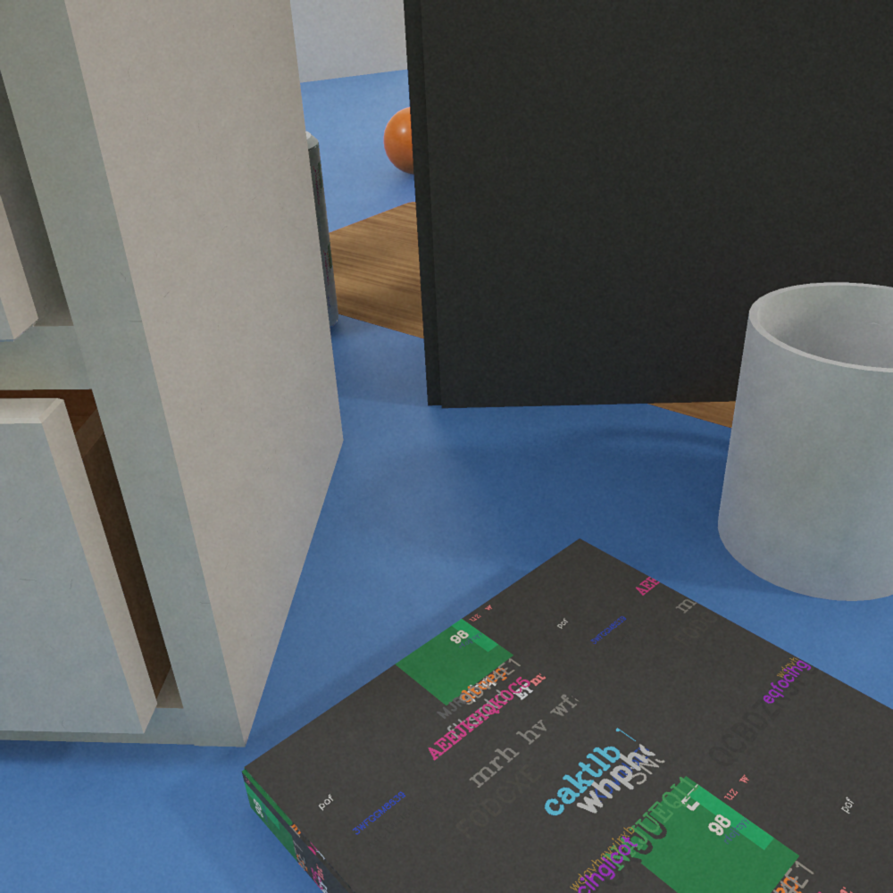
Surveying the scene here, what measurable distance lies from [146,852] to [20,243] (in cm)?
17.5

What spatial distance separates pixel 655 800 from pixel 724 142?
0.295 meters

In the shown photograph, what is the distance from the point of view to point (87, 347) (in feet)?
0.692

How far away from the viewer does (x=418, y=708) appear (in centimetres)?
27.3

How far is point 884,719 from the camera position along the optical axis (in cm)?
26.1

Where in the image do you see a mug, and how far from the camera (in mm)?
(814, 443), 305 mm

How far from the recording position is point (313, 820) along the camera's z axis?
0.240 meters

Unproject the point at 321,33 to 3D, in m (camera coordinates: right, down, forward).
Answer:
(-0.213, -0.705, 1.476)

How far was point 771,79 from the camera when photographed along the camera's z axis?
15.13 inches

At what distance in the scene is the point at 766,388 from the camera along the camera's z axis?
1.028ft

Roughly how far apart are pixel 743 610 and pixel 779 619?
0.013 m

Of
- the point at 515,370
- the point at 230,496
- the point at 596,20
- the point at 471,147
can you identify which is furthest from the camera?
the point at 515,370

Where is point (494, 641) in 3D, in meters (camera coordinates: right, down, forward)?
(0.016, 0.067, 0.296)

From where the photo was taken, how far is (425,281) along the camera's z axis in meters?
0.442

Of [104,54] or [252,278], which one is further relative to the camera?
[252,278]

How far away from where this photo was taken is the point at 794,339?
359 millimetres

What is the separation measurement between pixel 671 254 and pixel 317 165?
8.79 inches

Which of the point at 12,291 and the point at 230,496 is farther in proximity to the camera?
the point at 230,496
